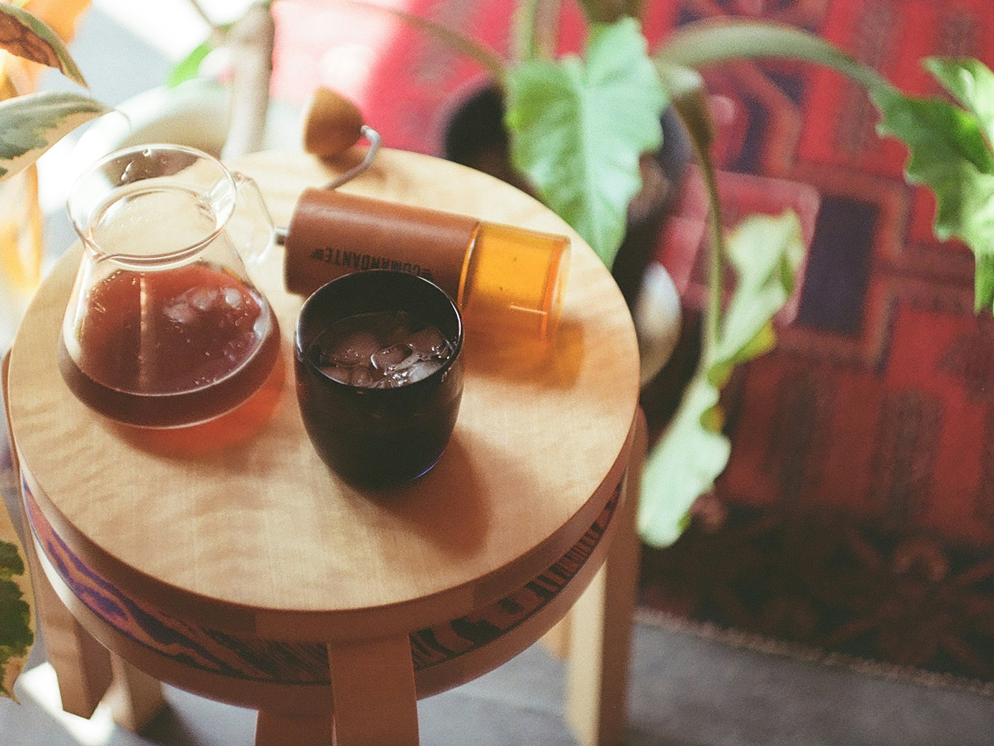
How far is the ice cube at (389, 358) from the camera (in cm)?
70.8
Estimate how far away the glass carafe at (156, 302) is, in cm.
74.5
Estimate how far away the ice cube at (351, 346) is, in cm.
71.6
